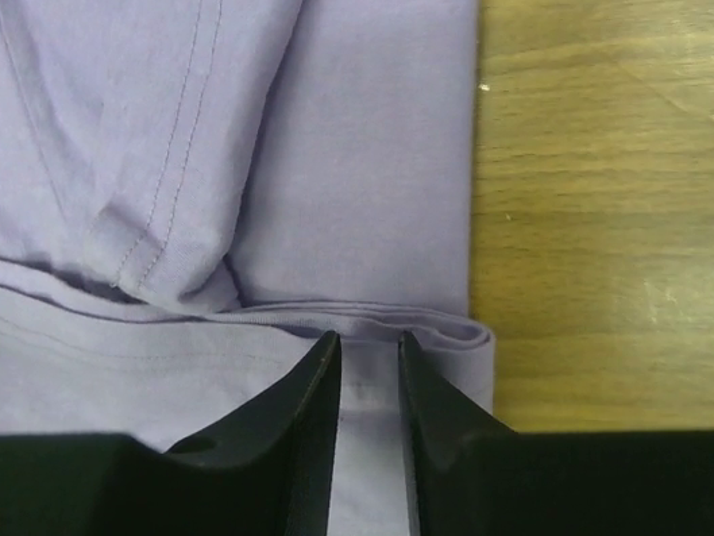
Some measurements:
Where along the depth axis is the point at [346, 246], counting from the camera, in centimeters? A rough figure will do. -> Roughly 15 centimeters
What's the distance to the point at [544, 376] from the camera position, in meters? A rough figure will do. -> Roughly 0.15 meters
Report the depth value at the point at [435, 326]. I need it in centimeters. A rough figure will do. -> Roughly 15 centimeters
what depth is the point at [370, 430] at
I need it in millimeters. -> Roughly 156 millimeters
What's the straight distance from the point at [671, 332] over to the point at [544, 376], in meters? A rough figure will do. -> Roughly 0.04 meters
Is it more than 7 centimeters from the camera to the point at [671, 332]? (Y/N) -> Y
